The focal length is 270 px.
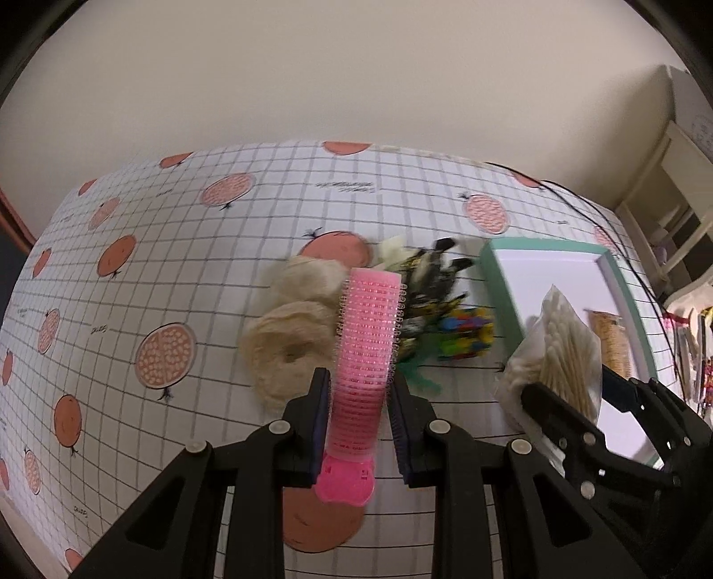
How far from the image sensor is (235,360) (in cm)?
20.1

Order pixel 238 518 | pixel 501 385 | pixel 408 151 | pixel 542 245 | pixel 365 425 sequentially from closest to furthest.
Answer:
pixel 238 518
pixel 365 425
pixel 501 385
pixel 542 245
pixel 408 151

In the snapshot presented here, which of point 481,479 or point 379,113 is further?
point 379,113

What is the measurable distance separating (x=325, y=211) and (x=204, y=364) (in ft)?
0.63

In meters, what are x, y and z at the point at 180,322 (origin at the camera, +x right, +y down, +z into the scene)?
(-0.159, 0.014, 0.213)

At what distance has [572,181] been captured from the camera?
0.39 metres

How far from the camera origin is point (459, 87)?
299mm

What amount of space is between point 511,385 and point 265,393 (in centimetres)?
15.5

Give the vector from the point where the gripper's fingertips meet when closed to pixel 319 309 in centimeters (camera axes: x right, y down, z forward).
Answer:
(-2.4, -3.2, 5.8)

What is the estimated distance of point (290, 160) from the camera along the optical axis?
0.32 m

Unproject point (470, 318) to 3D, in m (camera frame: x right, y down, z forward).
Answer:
(0.084, 0.009, 0.187)

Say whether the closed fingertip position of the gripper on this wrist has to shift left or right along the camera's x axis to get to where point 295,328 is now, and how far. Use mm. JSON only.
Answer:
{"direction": "left", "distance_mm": 40}

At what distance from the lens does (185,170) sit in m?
0.32

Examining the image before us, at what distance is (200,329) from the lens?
21.1 cm

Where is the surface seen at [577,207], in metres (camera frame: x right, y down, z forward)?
(0.379, -0.169, 0.329)

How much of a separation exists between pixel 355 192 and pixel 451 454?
0.29 metres

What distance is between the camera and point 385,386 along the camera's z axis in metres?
0.11

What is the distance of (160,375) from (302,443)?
0.19m

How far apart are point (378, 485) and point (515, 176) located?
44.2cm

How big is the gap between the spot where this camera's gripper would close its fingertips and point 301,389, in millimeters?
57

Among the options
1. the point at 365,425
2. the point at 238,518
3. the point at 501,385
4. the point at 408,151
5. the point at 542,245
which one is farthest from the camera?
the point at 408,151

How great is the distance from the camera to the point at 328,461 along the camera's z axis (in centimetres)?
10.6

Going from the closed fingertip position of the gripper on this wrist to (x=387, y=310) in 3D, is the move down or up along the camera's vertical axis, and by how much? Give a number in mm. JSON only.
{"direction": "up", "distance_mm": 33}

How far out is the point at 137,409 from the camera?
17.1 cm

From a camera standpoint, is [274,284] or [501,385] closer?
[501,385]

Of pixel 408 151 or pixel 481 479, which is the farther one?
pixel 408 151

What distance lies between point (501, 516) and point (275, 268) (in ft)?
0.79
